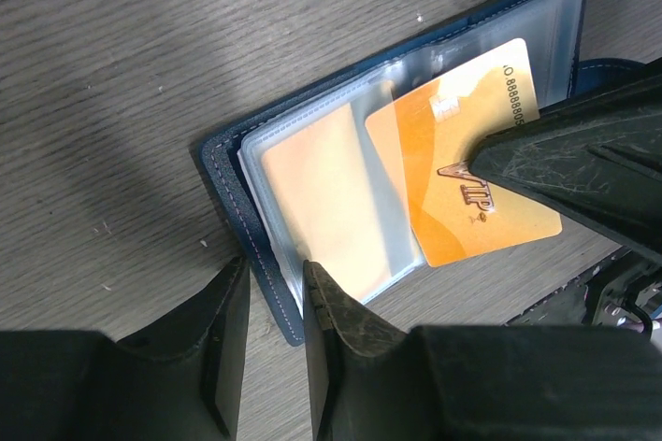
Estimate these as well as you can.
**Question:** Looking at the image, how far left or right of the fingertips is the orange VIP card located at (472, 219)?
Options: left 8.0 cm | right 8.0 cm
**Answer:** right 8.0 cm

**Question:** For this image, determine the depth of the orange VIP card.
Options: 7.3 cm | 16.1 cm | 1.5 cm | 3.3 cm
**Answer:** 16.1 cm

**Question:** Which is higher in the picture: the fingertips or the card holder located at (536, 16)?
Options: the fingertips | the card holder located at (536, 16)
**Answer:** the card holder located at (536, 16)

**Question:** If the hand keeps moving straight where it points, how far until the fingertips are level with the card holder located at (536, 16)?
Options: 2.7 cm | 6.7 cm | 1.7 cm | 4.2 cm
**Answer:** 6.7 cm

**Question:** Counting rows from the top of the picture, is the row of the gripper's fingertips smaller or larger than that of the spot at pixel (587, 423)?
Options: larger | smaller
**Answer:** smaller

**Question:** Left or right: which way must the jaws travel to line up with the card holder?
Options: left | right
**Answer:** right

